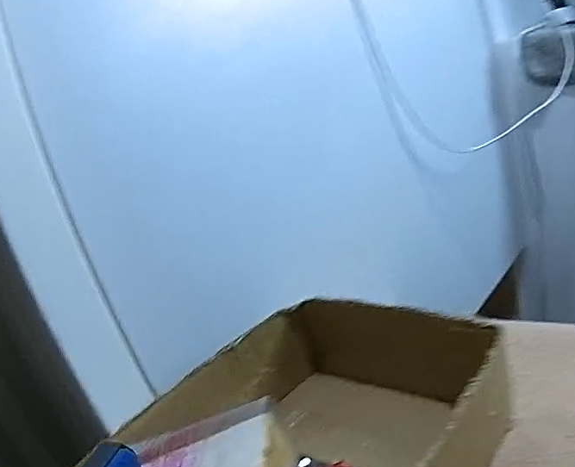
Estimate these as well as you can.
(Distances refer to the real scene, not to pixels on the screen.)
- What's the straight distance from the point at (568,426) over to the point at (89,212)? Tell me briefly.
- 29.5cm
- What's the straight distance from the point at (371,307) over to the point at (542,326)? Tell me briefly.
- 13.4cm
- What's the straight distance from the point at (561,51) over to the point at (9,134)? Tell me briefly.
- 64.2cm
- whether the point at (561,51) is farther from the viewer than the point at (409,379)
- Yes
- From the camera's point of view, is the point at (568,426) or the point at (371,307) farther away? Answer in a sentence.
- I think the point at (371,307).
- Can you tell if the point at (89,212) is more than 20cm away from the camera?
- Yes
